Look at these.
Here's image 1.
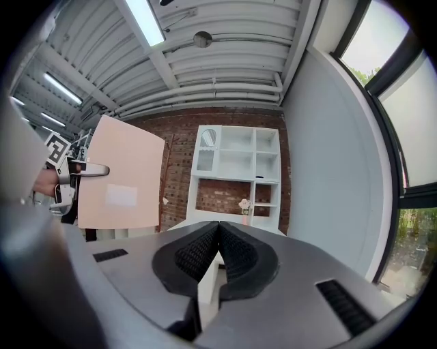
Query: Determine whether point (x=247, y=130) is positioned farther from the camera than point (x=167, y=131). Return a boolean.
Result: false
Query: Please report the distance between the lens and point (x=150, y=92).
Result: As far as I can tell, point (x=150, y=92) is 170 cm from the camera.
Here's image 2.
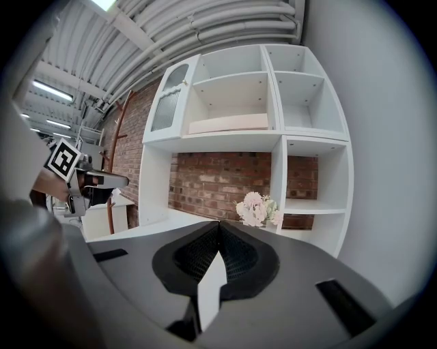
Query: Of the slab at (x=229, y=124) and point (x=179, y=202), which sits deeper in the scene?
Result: Comparing how far the slab at (x=229, y=124) and point (x=179, y=202) are from the camera, the farther is point (x=179, y=202).
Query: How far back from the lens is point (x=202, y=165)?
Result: The depth of point (x=202, y=165) is 73 cm.
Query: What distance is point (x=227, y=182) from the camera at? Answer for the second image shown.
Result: The distance between the lens and point (x=227, y=182) is 67 cm.
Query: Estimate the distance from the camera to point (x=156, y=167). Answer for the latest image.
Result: Point (x=156, y=167) has a depth from the camera of 62 cm.
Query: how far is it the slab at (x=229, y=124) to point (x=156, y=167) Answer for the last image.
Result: The straight-line distance between the slab at (x=229, y=124) and point (x=156, y=167) is 54 cm.
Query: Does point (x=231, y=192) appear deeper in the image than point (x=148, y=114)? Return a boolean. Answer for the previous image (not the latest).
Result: false
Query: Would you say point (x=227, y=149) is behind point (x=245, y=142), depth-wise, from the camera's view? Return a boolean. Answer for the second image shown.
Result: true
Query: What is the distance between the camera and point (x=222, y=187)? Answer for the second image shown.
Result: Relative to the camera, point (x=222, y=187) sits at a depth of 68 cm.
